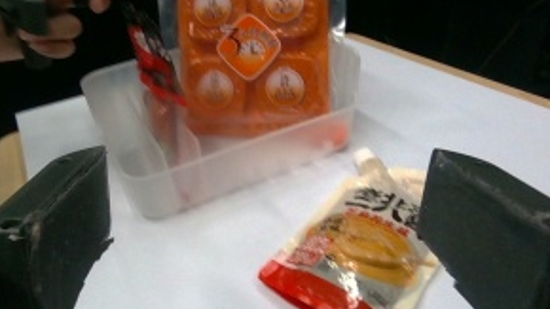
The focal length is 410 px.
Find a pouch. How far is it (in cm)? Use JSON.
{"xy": [363, 258], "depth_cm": 26.6}
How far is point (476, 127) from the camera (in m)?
0.408
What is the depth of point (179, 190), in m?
0.336
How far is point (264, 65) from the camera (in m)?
0.394
